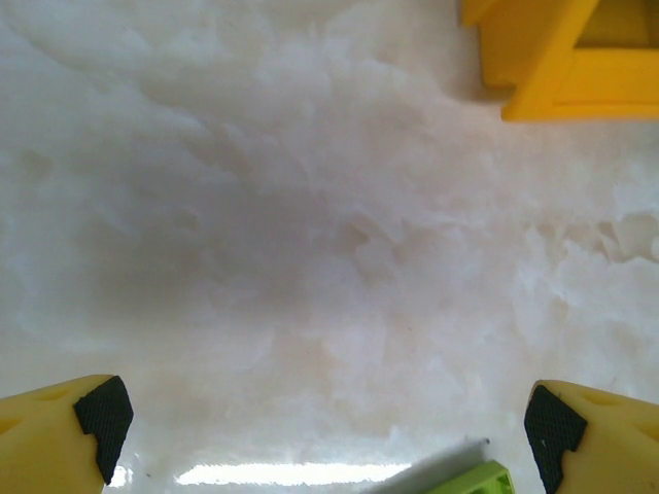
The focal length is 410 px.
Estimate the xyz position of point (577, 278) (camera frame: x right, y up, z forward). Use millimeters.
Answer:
(124, -14, 196)

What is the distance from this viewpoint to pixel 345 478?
0.165m

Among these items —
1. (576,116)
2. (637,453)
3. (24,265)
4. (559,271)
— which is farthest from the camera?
(559,271)

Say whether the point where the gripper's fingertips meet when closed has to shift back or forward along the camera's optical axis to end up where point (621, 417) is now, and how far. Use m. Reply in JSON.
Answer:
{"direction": "back", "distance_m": 0.023}

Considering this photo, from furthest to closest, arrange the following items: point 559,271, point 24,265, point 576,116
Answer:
point 559,271 → point 576,116 → point 24,265

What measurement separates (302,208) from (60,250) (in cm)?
9.0

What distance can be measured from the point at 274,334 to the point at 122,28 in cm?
13.1

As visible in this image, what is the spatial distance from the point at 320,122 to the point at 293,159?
1.9 cm

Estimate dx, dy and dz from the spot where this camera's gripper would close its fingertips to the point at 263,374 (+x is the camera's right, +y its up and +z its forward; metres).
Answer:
(-0.024, -0.014, 0.065)

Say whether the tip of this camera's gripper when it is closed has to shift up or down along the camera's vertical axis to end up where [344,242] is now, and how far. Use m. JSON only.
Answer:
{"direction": "up", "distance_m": 0.038}

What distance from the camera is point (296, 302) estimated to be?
0.535 feet

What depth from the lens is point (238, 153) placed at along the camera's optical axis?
160 mm

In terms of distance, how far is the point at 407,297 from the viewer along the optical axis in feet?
0.572

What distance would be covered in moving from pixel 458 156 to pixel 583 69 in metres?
0.055

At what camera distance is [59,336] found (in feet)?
0.466

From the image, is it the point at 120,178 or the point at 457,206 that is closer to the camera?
the point at 120,178

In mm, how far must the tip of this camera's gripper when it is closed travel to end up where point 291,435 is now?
79

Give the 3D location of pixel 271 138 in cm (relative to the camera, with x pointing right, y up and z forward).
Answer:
(-2.1, 4.5, 16.3)

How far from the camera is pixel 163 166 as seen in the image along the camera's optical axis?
15.3cm

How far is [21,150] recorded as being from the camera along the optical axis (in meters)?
0.142

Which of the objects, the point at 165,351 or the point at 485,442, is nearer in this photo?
the point at 165,351

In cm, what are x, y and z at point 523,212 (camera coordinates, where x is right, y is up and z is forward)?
(9.5, 1.8, 19.0)

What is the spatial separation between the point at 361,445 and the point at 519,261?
0.109 m

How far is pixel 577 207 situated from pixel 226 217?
16.8 centimetres

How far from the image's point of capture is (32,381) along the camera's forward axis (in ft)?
0.458

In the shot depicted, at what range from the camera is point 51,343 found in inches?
5.57
